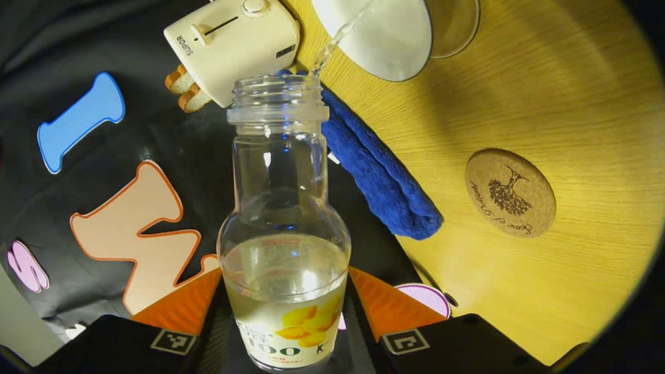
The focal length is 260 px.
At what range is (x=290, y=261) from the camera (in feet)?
0.308

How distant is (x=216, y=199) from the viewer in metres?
0.452

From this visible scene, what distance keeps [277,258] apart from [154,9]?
592mm

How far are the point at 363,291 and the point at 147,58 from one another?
57.5cm

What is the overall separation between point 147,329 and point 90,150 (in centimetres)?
55.6

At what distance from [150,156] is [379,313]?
0.499 m

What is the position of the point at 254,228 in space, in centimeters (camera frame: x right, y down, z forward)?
(-2.9, 1.8, 9.4)

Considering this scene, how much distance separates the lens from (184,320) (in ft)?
0.253

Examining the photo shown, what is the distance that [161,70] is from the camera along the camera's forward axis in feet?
1.271

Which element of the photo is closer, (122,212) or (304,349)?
(304,349)

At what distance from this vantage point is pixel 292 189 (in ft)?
0.307

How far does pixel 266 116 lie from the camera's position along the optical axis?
0.081 m

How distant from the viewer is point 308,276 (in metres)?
0.096

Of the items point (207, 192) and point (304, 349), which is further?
point (207, 192)

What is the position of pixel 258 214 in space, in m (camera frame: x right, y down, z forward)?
(-0.027, 0.012, 0.093)

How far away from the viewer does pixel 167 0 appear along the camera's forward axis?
313 mm

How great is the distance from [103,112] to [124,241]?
311mm

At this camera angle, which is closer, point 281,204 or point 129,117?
point 281,204

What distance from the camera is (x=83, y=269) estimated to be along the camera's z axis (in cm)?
34.9

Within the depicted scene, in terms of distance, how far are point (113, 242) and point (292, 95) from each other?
0.541 metres

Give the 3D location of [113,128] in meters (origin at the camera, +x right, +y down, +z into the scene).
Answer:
(-0.443, -0.129, 0.376)
